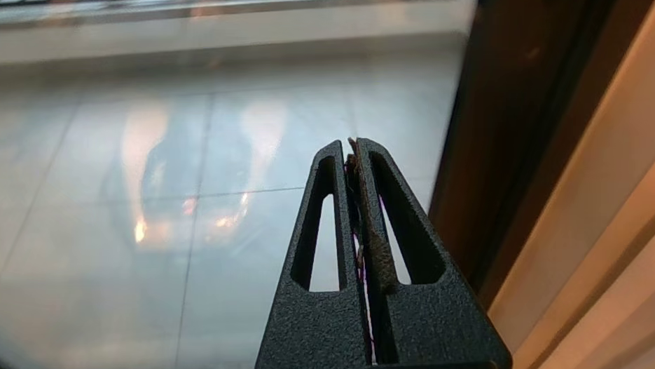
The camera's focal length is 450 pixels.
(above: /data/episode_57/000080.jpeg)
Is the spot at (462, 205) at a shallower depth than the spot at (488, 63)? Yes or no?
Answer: no
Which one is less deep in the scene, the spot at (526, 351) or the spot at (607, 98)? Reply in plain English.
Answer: The spot at (607, 98) is the nearer one.
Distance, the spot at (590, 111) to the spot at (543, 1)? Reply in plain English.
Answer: The distance is about 4.8 in.
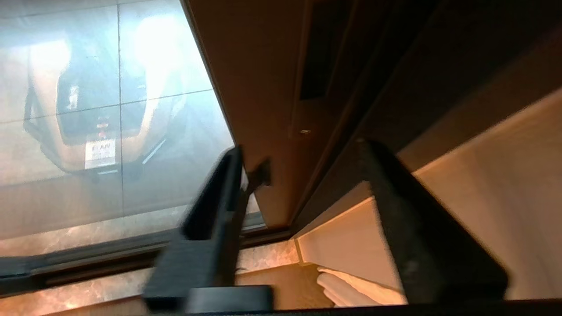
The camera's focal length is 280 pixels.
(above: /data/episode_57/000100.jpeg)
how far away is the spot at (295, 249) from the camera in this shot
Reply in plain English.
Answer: That's 44.2 in.
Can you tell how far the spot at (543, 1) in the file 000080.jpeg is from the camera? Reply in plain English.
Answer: The spot at (543, 1) in the file 000080.jpeg sits about 17.6 in away.
